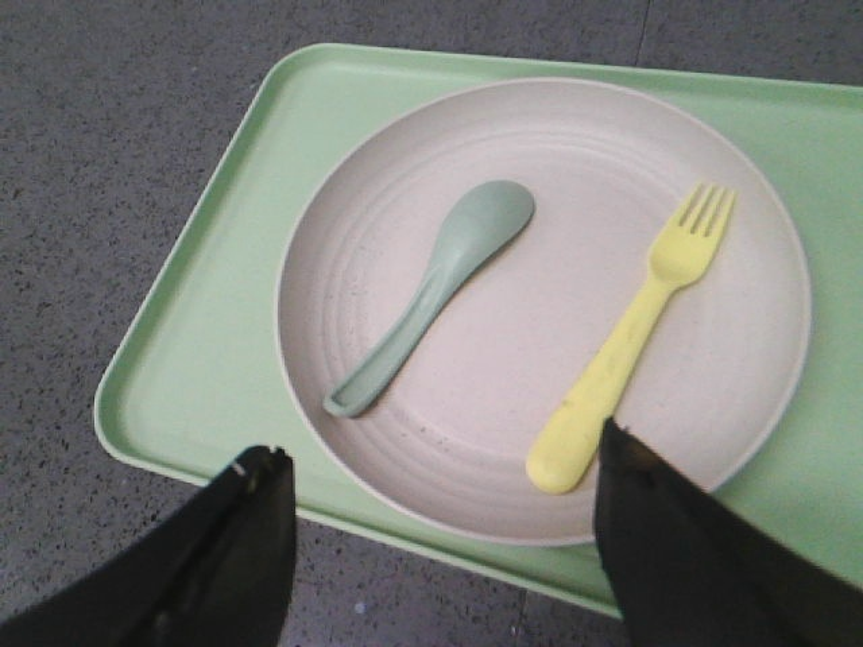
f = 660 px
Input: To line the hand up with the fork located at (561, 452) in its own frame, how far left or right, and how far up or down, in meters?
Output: right by 0.050 meters, then down by 0.078 meters
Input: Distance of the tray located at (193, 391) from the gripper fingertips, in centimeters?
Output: 23.7 centimeters
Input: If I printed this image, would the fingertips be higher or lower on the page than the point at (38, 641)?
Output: higher
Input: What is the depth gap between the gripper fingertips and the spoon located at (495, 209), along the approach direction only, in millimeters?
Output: 220 millimeters
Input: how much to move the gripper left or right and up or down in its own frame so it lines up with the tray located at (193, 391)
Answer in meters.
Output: left by 0.118 meters, then down by 0.080 meters
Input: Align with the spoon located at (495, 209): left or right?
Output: right
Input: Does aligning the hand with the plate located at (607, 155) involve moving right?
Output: yes
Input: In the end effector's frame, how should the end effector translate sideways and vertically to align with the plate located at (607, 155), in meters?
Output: right by 0.086 meters, then up by 0.025 meters
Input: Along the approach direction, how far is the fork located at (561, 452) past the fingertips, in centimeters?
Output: 13.4 centimeters
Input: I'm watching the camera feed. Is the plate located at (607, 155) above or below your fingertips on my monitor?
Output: above
